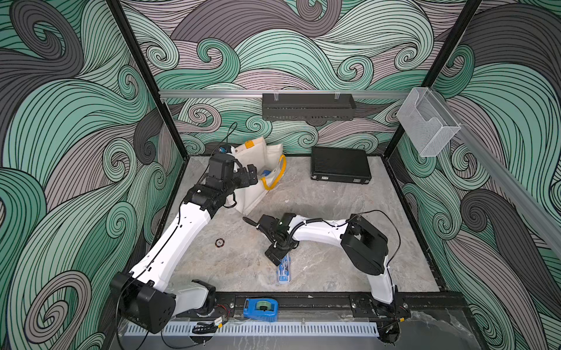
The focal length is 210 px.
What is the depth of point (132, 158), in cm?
83.6
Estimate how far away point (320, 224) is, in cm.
57.0
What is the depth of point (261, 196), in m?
1.052
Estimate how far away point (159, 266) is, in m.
0.411
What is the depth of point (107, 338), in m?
0.700
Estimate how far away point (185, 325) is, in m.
0.716
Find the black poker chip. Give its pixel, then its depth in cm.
(220, 242), 90.0 cm
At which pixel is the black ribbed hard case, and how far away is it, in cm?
(326, 159), 113.1 cm
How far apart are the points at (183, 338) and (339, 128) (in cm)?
111.1
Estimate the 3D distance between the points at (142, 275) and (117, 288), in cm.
4.2
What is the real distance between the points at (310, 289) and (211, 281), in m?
0.376
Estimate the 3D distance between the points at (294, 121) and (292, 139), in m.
0.129
